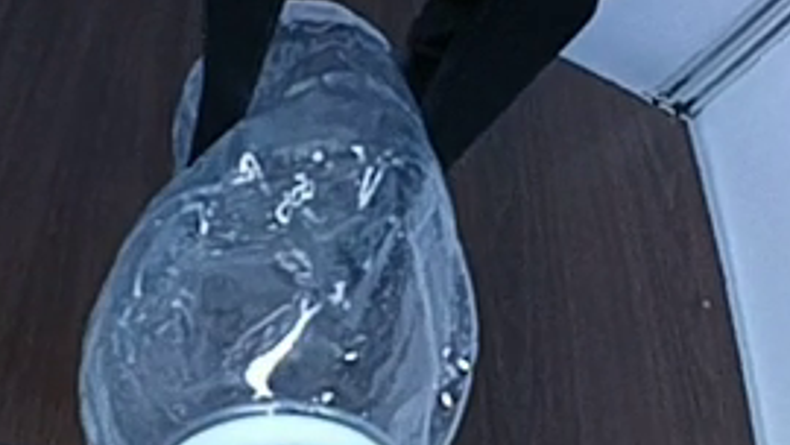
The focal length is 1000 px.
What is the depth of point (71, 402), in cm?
42.1
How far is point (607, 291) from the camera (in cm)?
64.0
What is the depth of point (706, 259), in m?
0.722
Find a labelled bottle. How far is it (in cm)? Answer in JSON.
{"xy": [282, 346], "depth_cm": 12.0}
